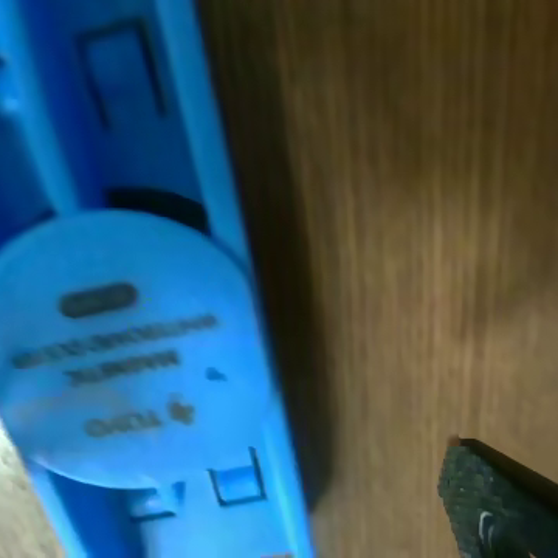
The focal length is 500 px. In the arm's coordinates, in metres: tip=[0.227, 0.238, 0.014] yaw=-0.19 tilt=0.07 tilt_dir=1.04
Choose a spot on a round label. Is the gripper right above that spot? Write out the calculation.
Round label: at (121, 360)
Where the gripper would land: (205, 461)
Error right in the image ~ -0.014 m
Error up in the image ~ 0.023 m
Image right, in the arm's axes = (cos(yaw), sin(yaw)) = (cos(-0.19), sin(-0.19)) = (0.982, -0.189)
Image up, in the arm's axes = (-sin(yaw), cos(yaw)) = (0.189, 0.982)
Move = error right * image right + error up * image up = -0.014 * (0.982, -0.189) + 0.023 * (0.189, 0.982) = (-0.009, 0.025) m
New position = tip + move = (0.227, 0.238) + (-0.009, 0.025) = (0.218, 0.263) m
Distance to move = sqrt((-0.009)**2 + 0.025**2) = 0.027 m
Lined up (within 0.02 m)? 0.027 >= 0.02, so no
